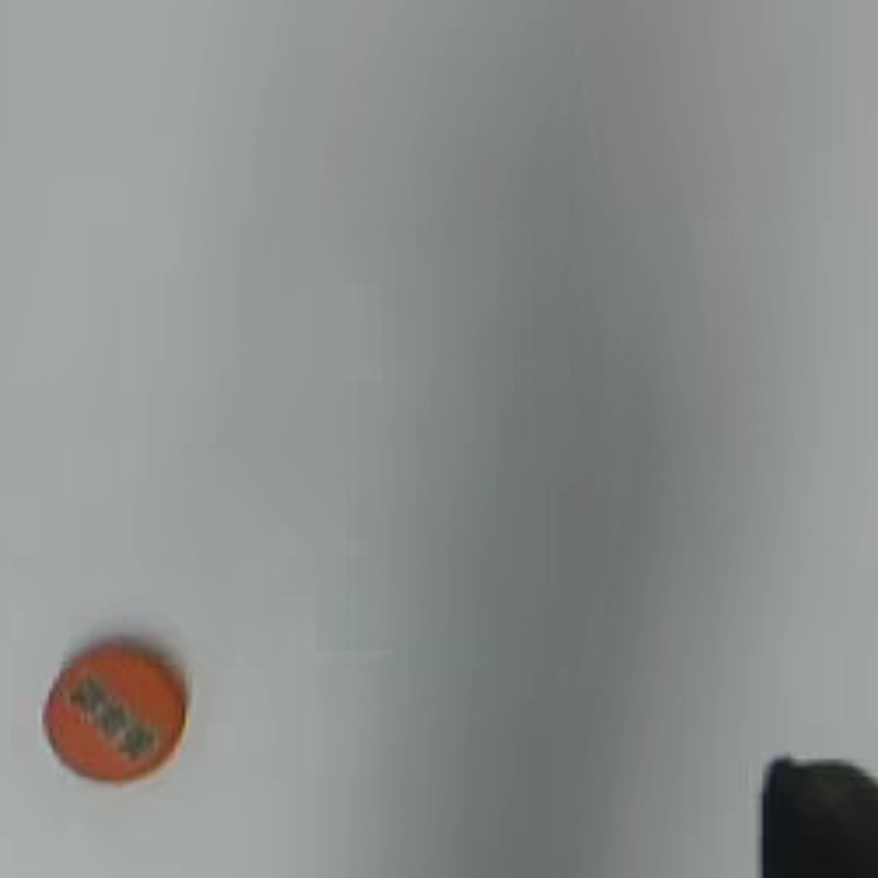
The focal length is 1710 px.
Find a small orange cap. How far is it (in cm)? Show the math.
Position in the image: (117, 708)
Edge pixels: (47, 711), (187, 711)
Size in pixels = 187 - 47 = 140 px
True size ≈ 2.9 cm
Depth = focal length · true size / size in pixels = 1710 · 2.9 / 140 = 35.4 cm
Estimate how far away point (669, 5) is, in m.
0.372
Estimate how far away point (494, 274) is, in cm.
37.1
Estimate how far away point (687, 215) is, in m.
0.373
